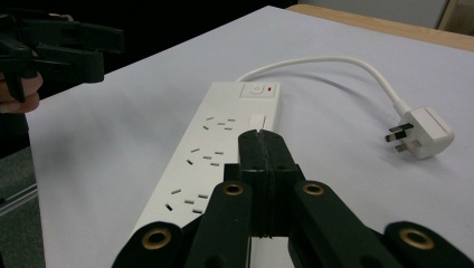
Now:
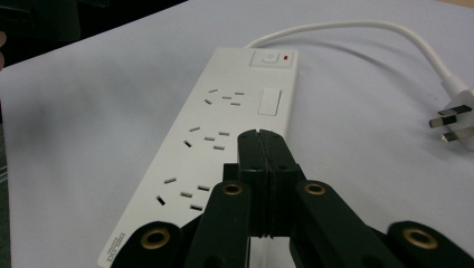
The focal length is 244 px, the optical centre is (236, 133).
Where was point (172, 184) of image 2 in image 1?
[178, 194]
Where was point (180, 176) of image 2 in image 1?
[184, 188]
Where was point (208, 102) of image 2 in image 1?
[206, 127]
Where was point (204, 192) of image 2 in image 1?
[203, 199]
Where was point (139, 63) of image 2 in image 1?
[146, 96]
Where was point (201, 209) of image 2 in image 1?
[201, 212]
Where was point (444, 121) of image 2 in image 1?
[396, 136]
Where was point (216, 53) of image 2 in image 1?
[212, 86]
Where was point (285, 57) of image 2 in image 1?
[269, 88]
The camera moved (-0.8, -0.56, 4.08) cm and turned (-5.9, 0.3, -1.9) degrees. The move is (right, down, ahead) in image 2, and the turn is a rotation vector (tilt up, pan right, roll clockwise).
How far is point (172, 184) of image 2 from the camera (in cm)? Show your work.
Same point in image 1: (178, 194)
Lens distortion: small
Corrected for the turn = (178, 194) rotated by (5.9, -0.3, 1.9) degrees = (176, 166)
Disparity in y = 166 - 184 = -18 px
Pixels from centre = 166 - 133 = 33 px
Depth = (focal length × move down - pixels from centre × move ahead) / disparity = (244 × (-0.56) - 33 × 4.08) / (-18) = (-136.64 - 134.64) / (-18) = -271.28 / (-18) = 15.1 cm
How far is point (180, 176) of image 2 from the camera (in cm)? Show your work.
Same point in image 1: (184, 188)
Lens distortion: small
Corrected for the turn = (184, 188) rotated by (5.9, -0.3, 1.9) degrees = (182, 160)
Disparity in y = 160 - 176 = -16 px
Pixels from centre = 160 - 133 = 27 px
Depth = (focal length × move down - pixels from centre × move ahead) / disparity = (244 × (-0.56) - 27 × 4.08) / (-16) = (-136.64 - 110.16) / (-16) = -246.8 / (-16) = 15.4 cm
